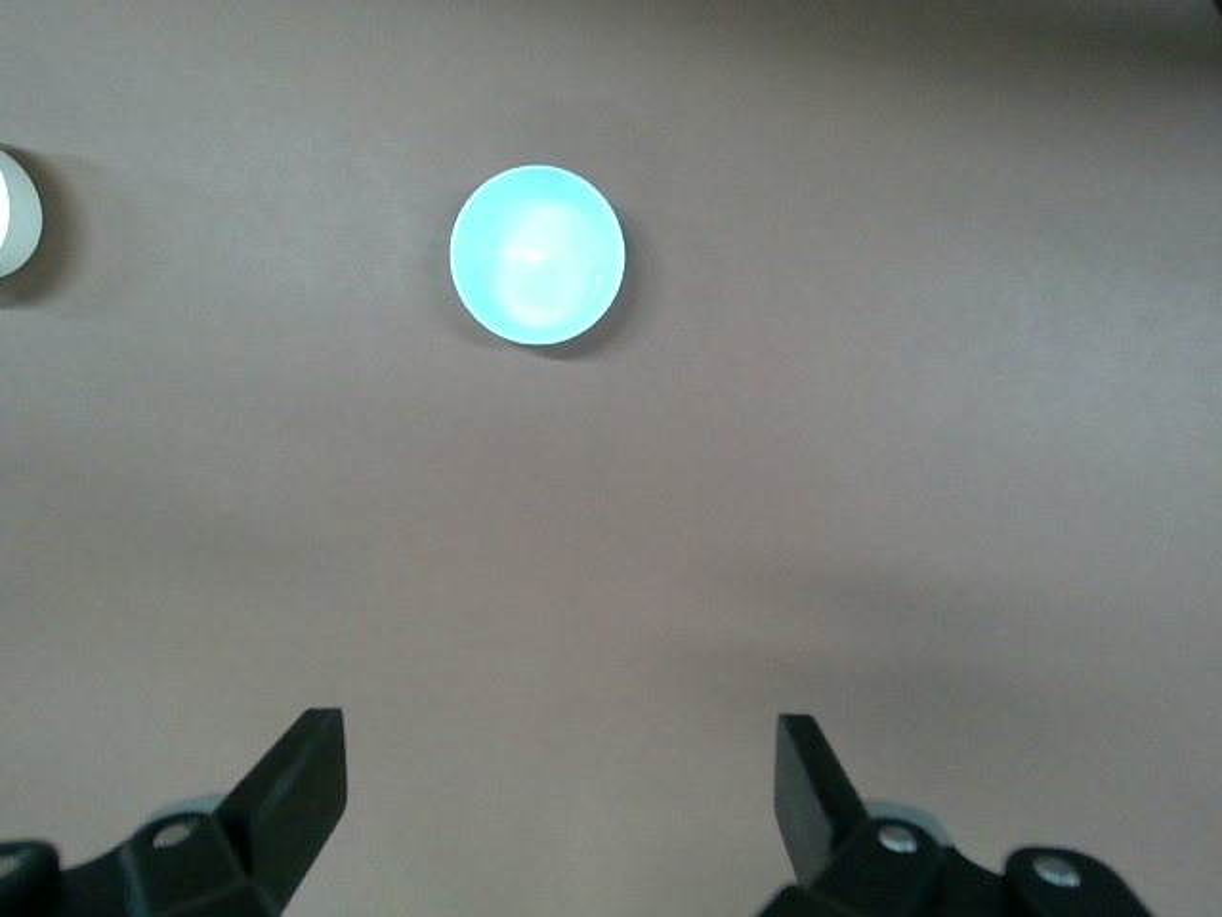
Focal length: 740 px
Would you say the blue bowl seen at (537, 253) is wider than 30 cm?
(a) Yes
(b) No
Answer:
(b)
How far off is the blue bowl seen at (537, 253) from whoever took this picture?
(a) 53.1 cm
(b) 110.2 cm
(c) 228.4 cm
(d) 25.6 cm
Answer:
(a)
